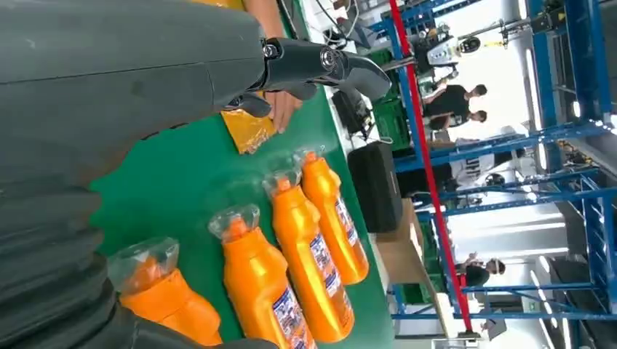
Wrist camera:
How far away does the spot at <410, 190> sit from the point where this was shot?
a. 2.96 metres
b. 5.56 metres

a

